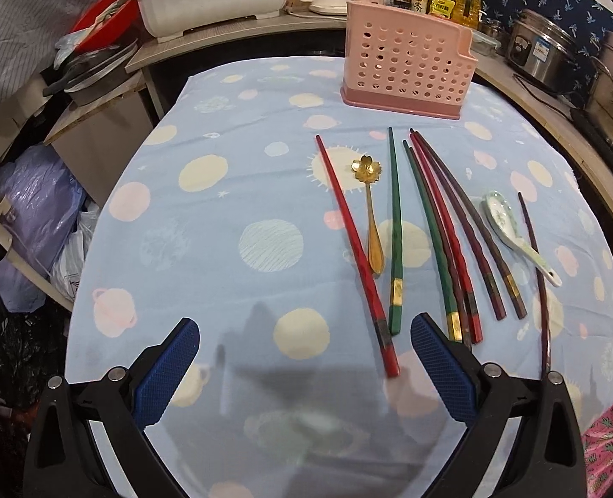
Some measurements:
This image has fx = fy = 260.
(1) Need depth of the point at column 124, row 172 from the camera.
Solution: ~0.238 m
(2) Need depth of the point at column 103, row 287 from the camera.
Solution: ~0.169 m
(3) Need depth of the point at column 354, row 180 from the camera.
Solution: ~0.233 m
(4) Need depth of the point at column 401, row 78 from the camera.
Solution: ~0.268 m
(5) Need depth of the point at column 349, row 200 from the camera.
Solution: ~0.219 m
